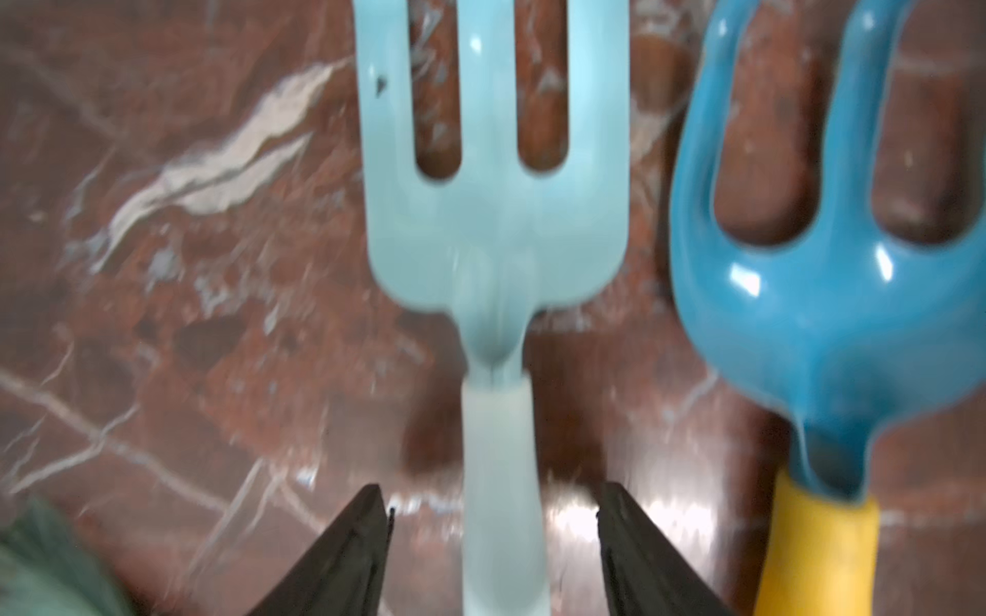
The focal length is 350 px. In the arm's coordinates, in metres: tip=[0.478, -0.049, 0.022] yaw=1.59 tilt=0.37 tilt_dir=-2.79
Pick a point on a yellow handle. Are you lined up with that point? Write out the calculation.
Yellow handle: pixel (819, 568)
Where the gripper would land: (491, 501)
Error right in the picture ≈ 0.075 m
Error up in the picture ≈ -0.002 m
Picture right, in the arm's axes = (cos(yaw), sin(yaw)) = (cos(1.59), sin(1.59)) = (-0.019, 1.000)
Picture up, in the arm's axes = (-sin(yaw), cos(yaw)) = (-1.000, -0.019)
Move = error right × picture right + error up × picture up = 0.075 × (-0.019, 1.000) + (-0.002) × (-1.000, -0.019) = (0.001, 0.075) m
New position = tip + move = (0.478, -0.049) + (0.001, 0.075) = (0.479, 0.026) m
Distance to move = √(0.001² + 0.075²) = 0.075 m
Lined up (within 0.02 m)? 0.075 ≥ 0.02, so no
